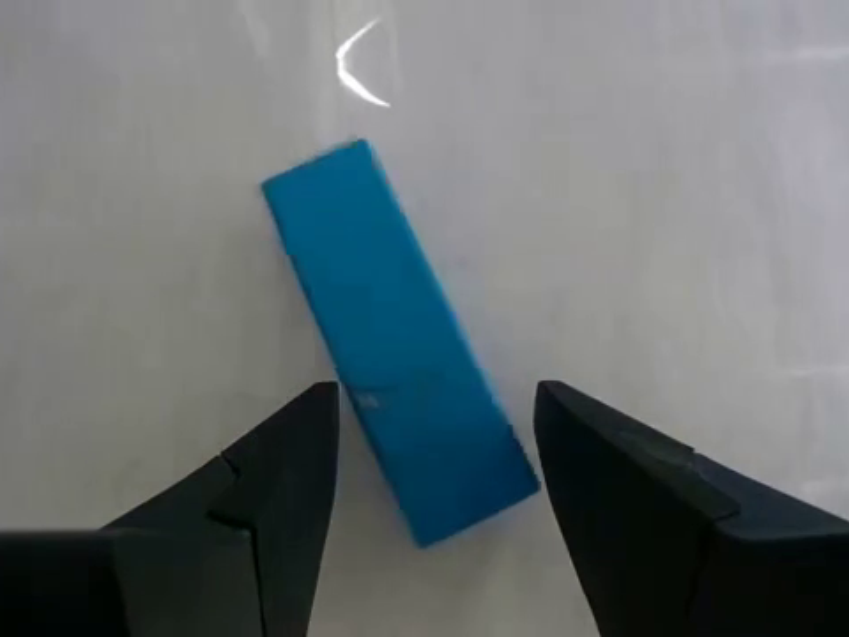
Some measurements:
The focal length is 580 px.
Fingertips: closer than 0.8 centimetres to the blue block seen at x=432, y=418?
No.
